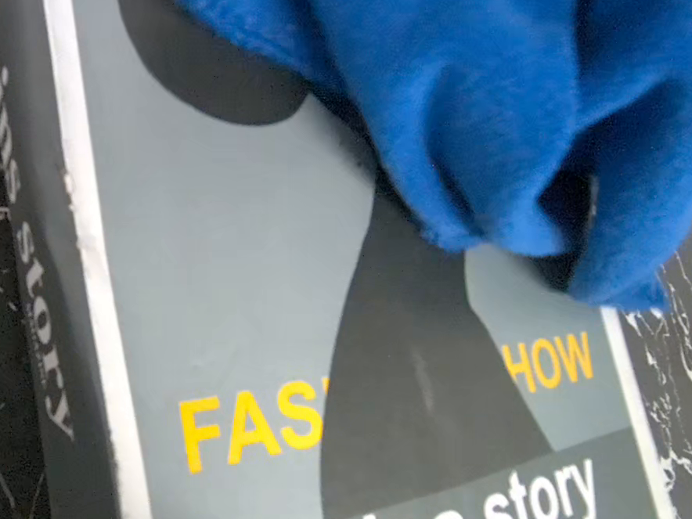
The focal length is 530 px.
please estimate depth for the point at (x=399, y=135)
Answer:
about 132 mm
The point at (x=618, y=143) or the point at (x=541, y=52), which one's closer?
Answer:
the point at (x=541, y=52)
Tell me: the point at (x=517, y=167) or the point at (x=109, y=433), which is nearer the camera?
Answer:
the point at (x=109, y=433)
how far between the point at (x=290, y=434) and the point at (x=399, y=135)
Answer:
about 68 mm
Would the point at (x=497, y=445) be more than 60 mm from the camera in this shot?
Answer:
yes
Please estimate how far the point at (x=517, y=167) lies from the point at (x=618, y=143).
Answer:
about 33 mm
